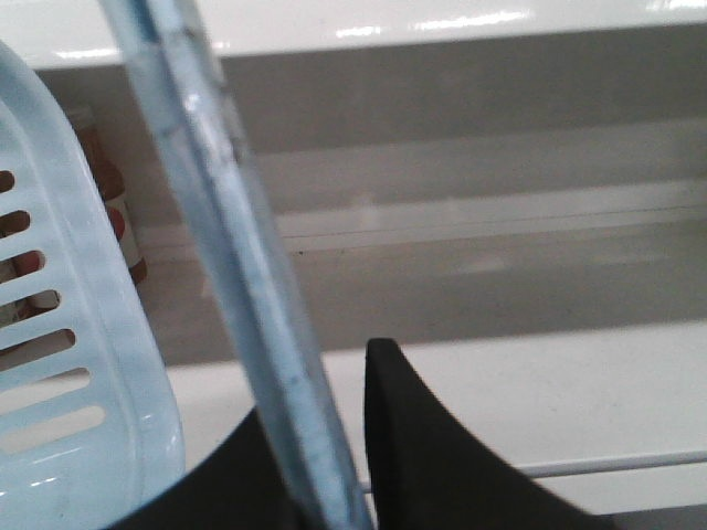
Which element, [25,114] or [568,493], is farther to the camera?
[568,493]

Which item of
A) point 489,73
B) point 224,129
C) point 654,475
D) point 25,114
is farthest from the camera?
point 489,73

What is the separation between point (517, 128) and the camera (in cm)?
59.6

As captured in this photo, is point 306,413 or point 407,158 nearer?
point 306,413

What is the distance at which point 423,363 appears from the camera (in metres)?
0.453

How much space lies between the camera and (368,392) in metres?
0.103

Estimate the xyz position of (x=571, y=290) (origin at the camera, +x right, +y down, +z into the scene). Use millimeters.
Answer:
(227, 50, 536)

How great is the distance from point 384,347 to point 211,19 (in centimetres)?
17.4

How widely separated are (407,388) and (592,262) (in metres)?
0.555

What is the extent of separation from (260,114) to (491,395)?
0.336 metres

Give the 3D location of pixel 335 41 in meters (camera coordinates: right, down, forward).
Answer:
(-0.002, -0.084, 0.230)

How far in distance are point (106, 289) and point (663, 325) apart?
458mm

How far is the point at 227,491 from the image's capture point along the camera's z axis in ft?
0.214

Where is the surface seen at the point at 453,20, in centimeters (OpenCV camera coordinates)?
(4.7, -9.2, 22.7)

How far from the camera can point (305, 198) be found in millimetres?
592

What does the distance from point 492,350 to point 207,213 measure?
435 millimetres

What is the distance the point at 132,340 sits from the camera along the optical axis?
0.225 meters

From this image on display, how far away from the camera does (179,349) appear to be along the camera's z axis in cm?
49.6

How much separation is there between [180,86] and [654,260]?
624 millimetres

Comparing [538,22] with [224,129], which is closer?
[224,129]

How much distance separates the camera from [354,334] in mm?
499

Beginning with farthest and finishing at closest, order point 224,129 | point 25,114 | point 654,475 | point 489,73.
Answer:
point 489,73, point 654,475, point 25,114, point 224,129

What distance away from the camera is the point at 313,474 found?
0.221 ft
